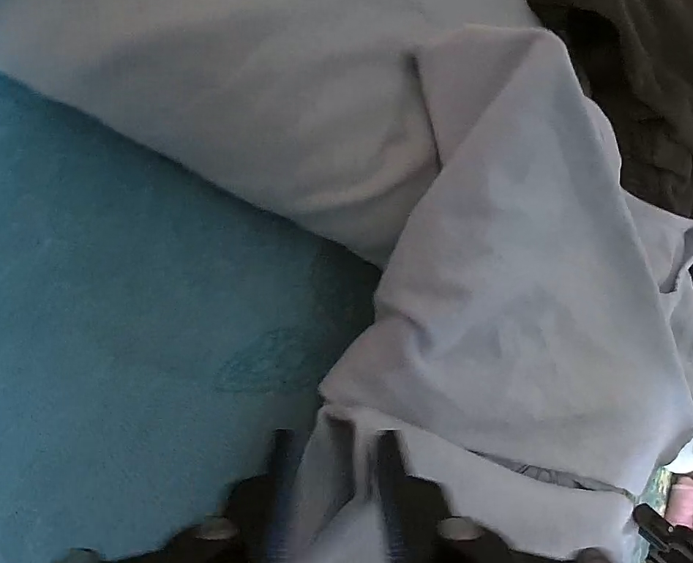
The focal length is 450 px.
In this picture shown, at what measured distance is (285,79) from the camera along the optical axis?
0.360ft

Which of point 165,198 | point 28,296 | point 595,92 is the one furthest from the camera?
point 595,92

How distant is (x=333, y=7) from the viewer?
12.2 cm

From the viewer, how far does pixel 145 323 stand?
0.125 metres

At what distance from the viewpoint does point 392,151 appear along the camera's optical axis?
13.1 centimetres

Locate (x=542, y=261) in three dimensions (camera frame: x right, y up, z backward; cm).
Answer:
(6.1, 0.7, -13.1)

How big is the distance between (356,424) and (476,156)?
0.263ft

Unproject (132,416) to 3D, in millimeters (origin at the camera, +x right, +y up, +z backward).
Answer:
(-64, -39, -119)

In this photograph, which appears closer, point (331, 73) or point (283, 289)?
point (331, 73)

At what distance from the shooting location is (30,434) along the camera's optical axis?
0.323 ft

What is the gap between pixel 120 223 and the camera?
12.3cm

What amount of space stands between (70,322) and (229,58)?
84mm

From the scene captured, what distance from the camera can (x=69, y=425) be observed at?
0.350 feet

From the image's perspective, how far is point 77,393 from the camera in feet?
0.359

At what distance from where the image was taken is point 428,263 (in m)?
0.121

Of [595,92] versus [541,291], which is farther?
[595,92]

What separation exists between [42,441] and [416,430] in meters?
0.110

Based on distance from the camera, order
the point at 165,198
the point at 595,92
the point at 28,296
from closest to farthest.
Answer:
the point at 28,296 < the point at 165,198 < the point at 595,92

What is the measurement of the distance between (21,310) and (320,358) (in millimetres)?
104

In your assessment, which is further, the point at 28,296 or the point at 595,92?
the point at 595,92

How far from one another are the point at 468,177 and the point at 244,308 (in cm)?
8.2

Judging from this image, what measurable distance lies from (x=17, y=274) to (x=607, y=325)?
19.9cm

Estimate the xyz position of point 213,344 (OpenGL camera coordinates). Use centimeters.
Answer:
(-4.2, -2.0, -13.8)
